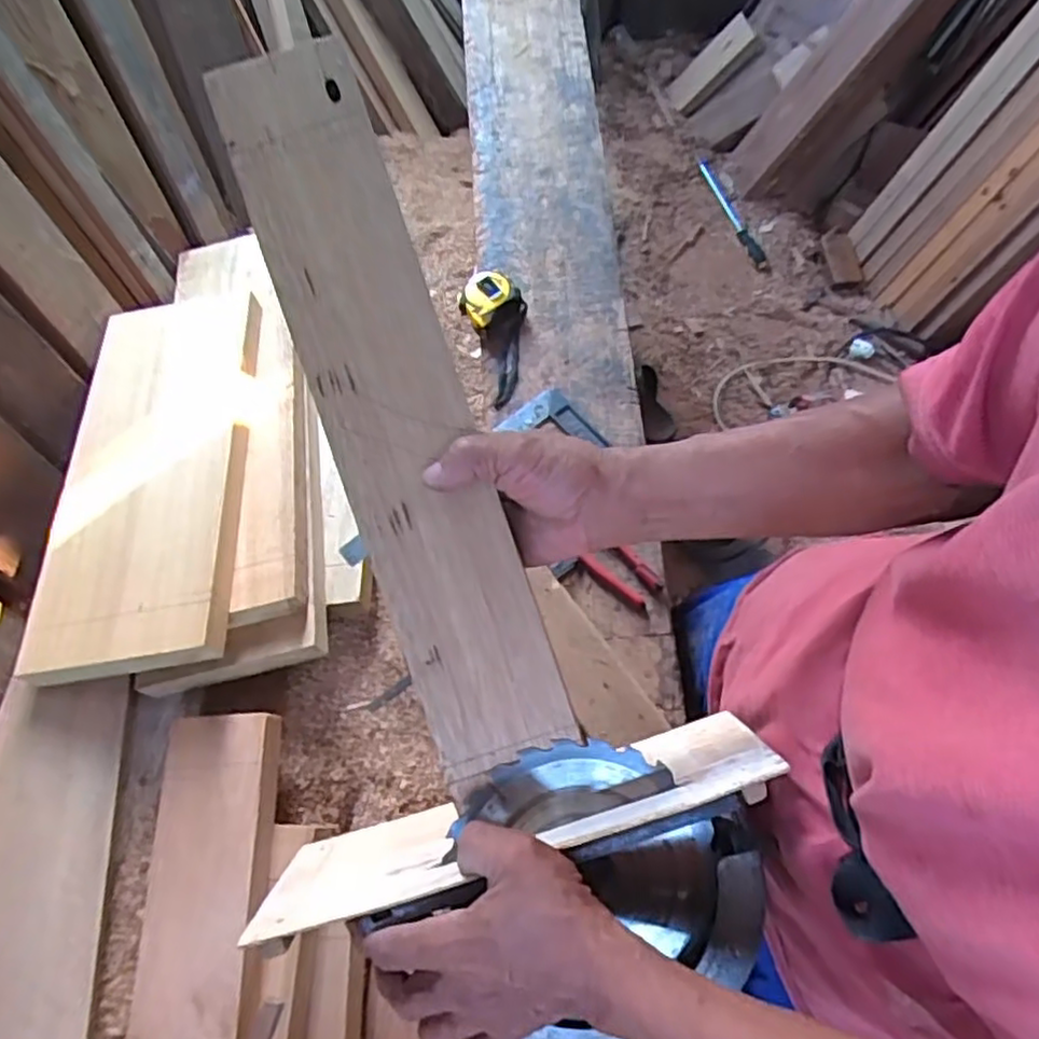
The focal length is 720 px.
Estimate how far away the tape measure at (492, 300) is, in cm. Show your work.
Edge pixels: (461, 313), (518, 287)
Actual size ~ 7.7 cm
Apparent size = sqrt((518 - 461)**2 + (313 - 287)**2) = 63 px
Distance from the camera = focal length * actual size / apparent size = 720 * 7.7 / 63 = 88.0 cm
